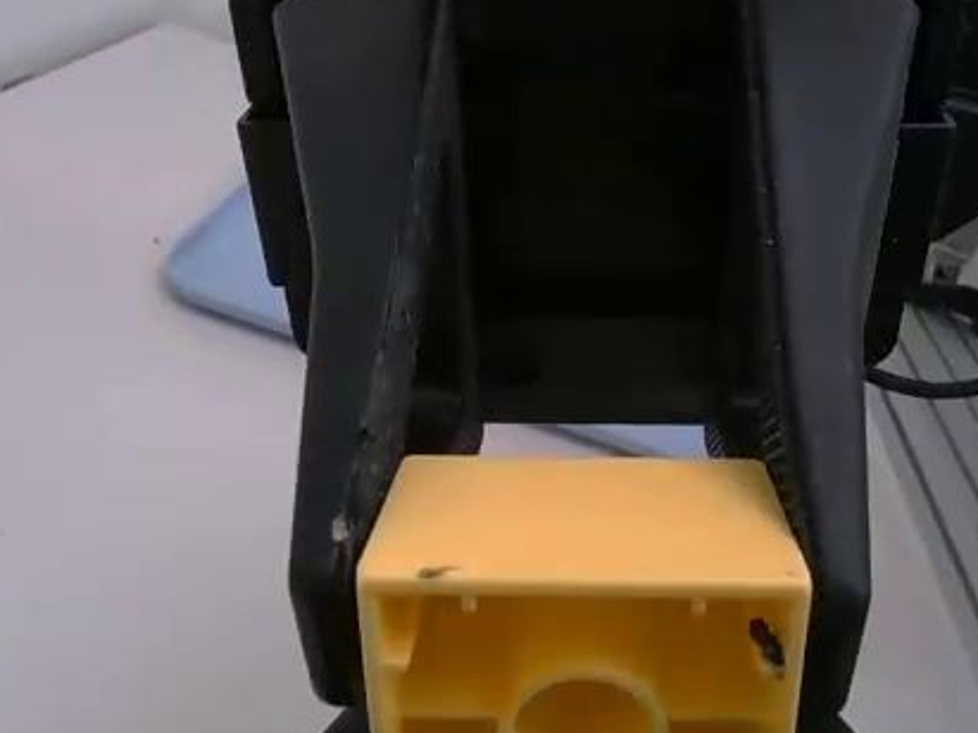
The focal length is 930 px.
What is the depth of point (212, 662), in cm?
33.7
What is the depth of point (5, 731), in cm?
29.1
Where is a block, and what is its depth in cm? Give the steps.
Location: (586, 624)
Edges: (367, 698), (795, 698)
Span in pixels = 795 - 367 = 428 px
Physical span: about 3.1 cm
Distance = focal length * physical span / span in pixels = 930 * 3.1 / 428 = 6.7 cm
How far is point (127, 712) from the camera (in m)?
0.311
